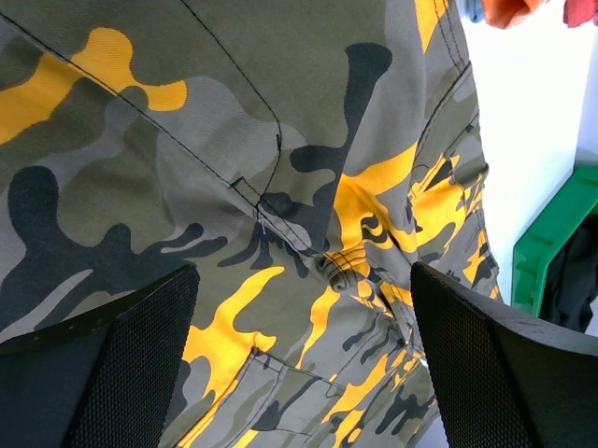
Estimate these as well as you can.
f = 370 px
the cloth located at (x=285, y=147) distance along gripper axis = 3.3 inches
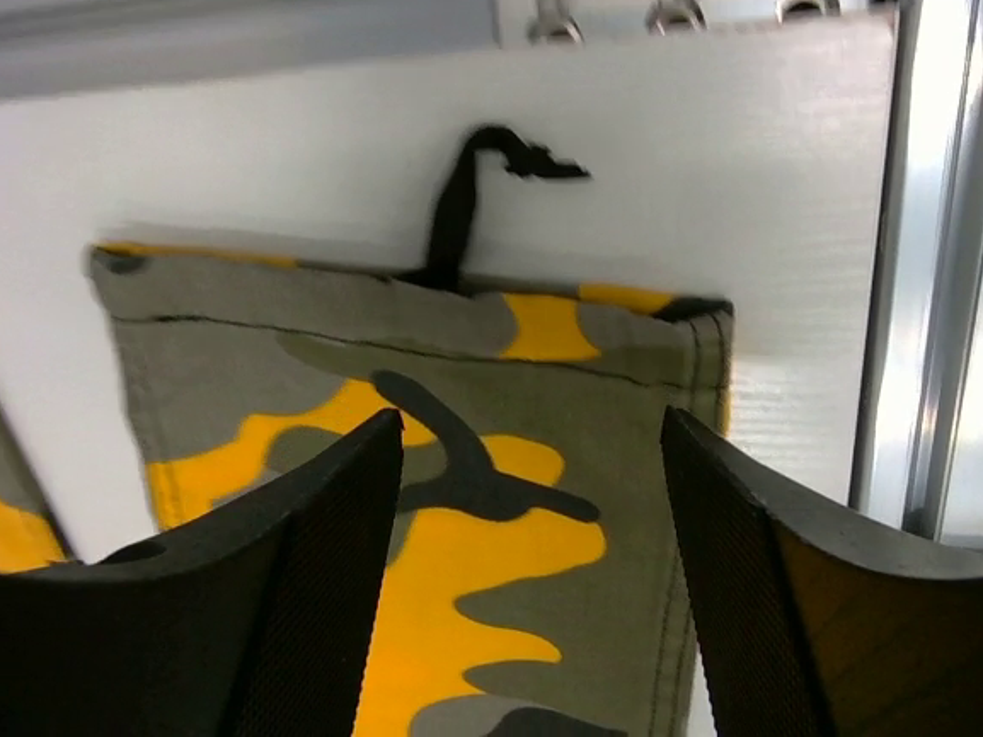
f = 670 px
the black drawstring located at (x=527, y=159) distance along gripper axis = 2.1 inches
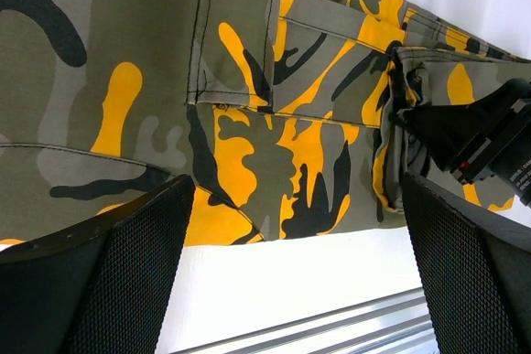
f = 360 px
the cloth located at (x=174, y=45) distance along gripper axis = 4.5 inches
